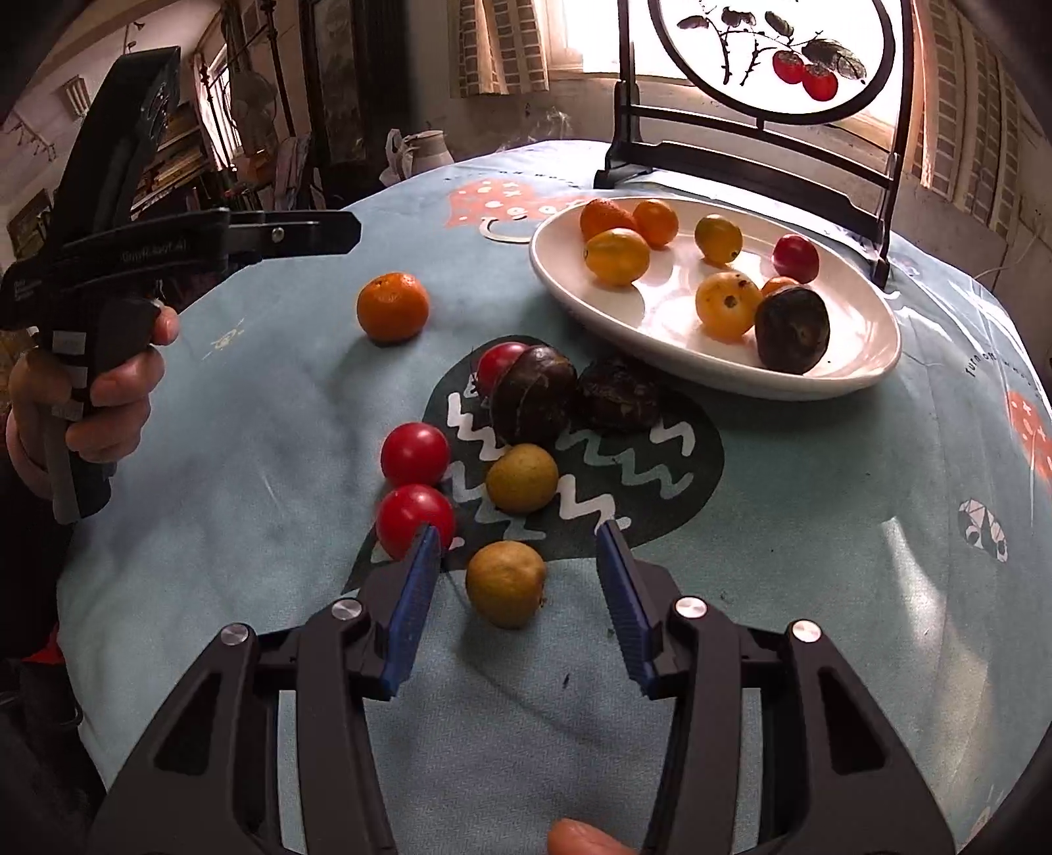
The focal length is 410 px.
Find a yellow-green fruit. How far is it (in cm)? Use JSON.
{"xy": [505, 583], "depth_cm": 11.9}
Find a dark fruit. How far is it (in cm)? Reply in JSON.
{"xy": [534, 396], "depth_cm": 15.6}
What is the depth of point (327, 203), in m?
1.594
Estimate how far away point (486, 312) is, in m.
0.248
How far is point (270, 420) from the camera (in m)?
0.205
